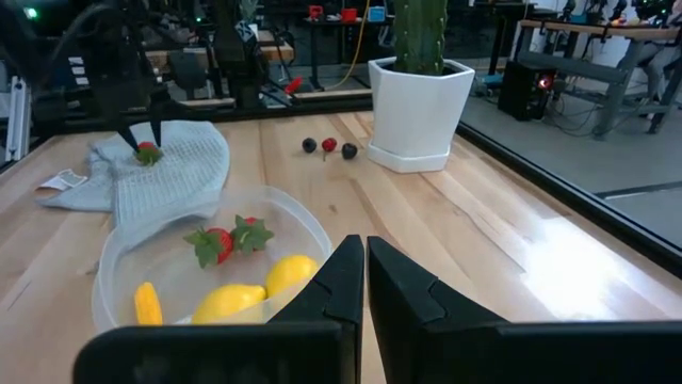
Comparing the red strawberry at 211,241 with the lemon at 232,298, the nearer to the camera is the lemon.
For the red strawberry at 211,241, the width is 3.3 cm.
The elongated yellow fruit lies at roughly 25.3 cm from the camera.
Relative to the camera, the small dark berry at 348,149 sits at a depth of 50.8 cm.
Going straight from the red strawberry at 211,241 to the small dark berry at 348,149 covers 26.1 cm.
